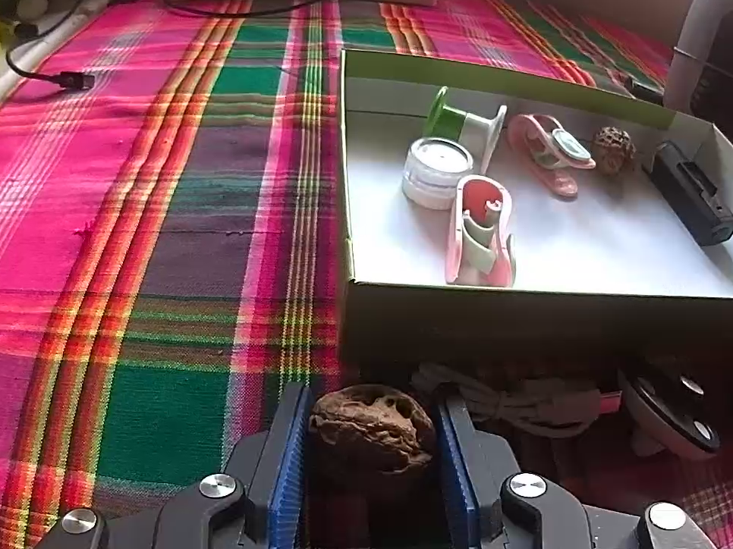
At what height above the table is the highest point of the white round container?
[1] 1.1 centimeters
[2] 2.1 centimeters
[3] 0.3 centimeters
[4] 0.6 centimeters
2
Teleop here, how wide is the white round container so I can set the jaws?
2.2 centimeters
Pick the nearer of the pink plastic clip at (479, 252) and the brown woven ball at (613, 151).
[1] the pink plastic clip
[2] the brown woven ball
1
